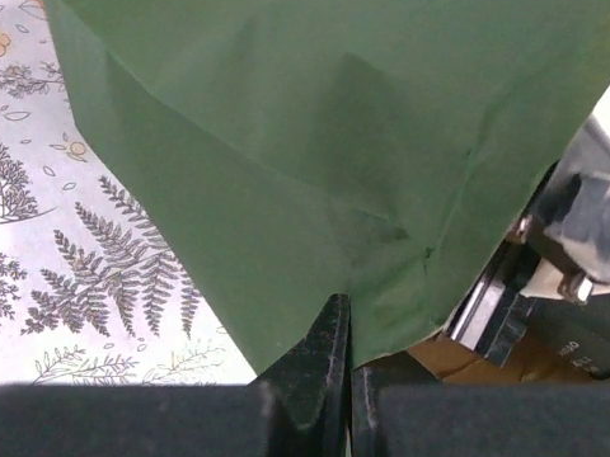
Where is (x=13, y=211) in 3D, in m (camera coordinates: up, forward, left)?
(0.009, 0.293, 0.147)

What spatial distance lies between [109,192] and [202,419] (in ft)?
0.982

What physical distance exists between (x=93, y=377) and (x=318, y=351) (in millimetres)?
233

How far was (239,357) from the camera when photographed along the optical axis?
0.332m

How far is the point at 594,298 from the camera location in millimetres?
140

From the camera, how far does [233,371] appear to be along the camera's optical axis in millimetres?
330

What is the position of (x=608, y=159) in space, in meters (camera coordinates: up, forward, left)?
(0.014, 0.106, -0.062)

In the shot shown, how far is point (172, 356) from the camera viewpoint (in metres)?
0.316

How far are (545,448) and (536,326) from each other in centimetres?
13.7

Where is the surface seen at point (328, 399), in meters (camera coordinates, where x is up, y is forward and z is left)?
(-0.024, 0.078, -0.004)

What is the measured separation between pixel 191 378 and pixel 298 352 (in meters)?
0.236

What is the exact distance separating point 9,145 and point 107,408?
0.987 feet

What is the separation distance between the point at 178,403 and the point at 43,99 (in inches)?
12.23

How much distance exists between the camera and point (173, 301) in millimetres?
320

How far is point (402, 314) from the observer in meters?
0.110

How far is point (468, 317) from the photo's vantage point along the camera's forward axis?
0.420 ft

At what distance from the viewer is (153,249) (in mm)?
320

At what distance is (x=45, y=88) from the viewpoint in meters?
0.306
